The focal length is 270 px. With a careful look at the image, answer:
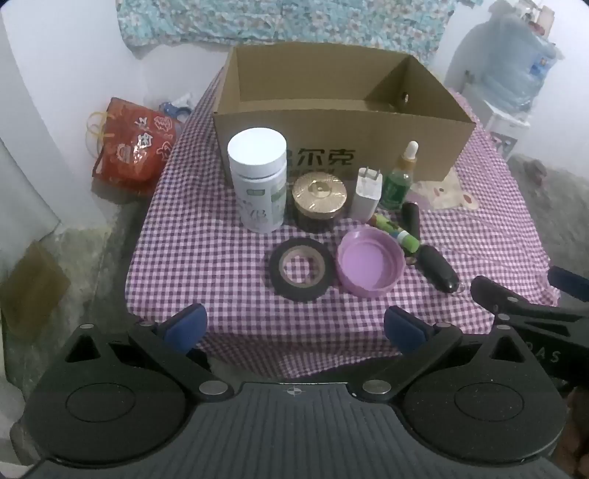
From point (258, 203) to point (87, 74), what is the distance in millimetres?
875

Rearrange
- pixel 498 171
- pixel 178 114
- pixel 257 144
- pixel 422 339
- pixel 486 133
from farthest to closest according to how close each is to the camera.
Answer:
pixel 178 114, pixel 486 133, pixel 498 171, pixel 257 144, pixel 422 339

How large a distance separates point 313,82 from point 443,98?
8.89 inches

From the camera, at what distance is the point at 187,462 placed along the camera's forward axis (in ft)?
0.12

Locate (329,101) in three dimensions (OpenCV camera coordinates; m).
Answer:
(0.062, -0.261, 0.461)

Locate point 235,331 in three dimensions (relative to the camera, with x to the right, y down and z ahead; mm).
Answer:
(-59, 87, 257)

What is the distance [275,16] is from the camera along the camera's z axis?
76.2cm

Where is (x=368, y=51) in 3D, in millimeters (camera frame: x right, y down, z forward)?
(125, -329, 381)

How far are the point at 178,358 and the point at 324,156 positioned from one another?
0.29 meters

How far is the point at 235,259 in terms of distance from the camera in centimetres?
29.6

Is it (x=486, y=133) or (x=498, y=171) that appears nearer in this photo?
(x=498, y=171)

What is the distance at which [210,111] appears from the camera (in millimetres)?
439

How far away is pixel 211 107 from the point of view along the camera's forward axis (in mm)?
445

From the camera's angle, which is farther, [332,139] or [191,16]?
[191,16]

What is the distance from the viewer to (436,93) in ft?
1.11

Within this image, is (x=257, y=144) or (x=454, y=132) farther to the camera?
(x=454, y=132)

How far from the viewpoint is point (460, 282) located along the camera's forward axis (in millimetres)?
290

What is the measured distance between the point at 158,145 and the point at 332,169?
650mm

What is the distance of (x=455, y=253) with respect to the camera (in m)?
0.31

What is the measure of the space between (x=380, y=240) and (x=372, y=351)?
123 millimetres

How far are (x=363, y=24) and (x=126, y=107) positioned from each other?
90.8 centimetres

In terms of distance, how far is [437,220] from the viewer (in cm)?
33.4

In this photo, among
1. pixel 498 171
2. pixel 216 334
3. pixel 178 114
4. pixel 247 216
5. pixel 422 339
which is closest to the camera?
pixel 422 339
